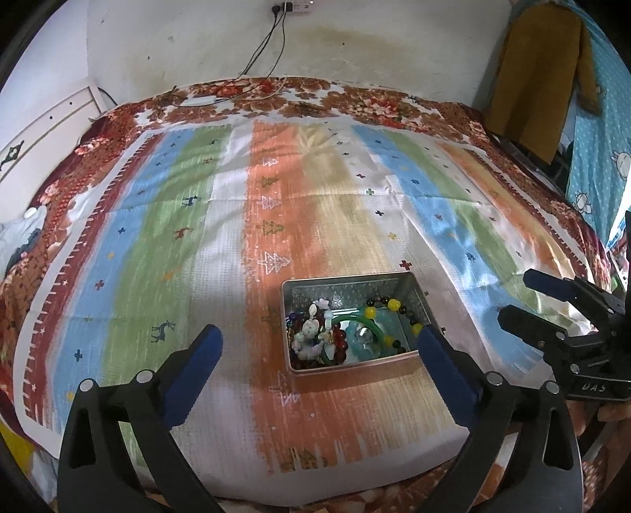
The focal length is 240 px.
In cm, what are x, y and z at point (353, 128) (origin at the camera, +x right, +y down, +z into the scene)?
(10.9, -42.4, 69.2)

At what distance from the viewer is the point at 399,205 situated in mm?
441

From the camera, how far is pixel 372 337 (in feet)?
0.85

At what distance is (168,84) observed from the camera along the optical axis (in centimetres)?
70.8

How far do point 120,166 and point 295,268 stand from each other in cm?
57.3

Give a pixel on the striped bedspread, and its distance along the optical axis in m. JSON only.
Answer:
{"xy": [157, 236], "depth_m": 0.317}

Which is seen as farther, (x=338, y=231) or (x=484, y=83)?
(x=484, y=83)

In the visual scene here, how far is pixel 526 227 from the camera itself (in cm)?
49.6

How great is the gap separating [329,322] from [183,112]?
896mm

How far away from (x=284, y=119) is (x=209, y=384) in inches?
29.22

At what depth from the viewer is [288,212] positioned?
1.273ft

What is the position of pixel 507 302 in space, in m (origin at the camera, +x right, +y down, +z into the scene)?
(0.320, 0.071, 0.318)

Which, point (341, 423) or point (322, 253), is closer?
point (341, 423)

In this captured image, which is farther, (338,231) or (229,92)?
(229,92)

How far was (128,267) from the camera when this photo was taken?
27.2 cm

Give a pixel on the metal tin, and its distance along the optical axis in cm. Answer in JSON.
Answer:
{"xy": [410, 284], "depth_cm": 24.5}

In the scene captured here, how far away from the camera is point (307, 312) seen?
262 mm

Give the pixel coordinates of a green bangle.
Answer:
[359, 319]

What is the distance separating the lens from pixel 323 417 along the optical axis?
0.20m

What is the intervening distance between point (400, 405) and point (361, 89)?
45.23 inches
